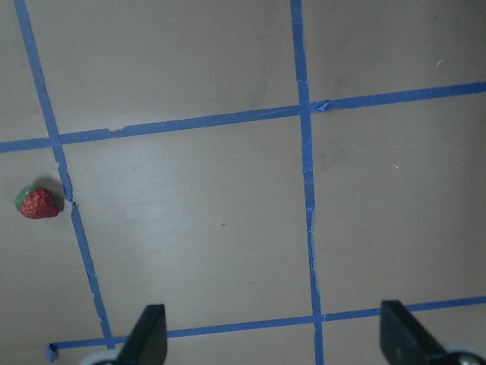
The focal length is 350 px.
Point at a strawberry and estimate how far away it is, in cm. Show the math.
Location: (36, 203)
Endpoints: (37, 186), (37, 218)
Apparent span = 218 - 186 = 32 px
Physical span ≈ 3.0 cm
Depth = focal length · physical span / apparent span = 350 · 3.0 / 32 = 32.8 cm
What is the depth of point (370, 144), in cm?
34.5
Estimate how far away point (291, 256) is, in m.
0.379
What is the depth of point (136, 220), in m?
0.365
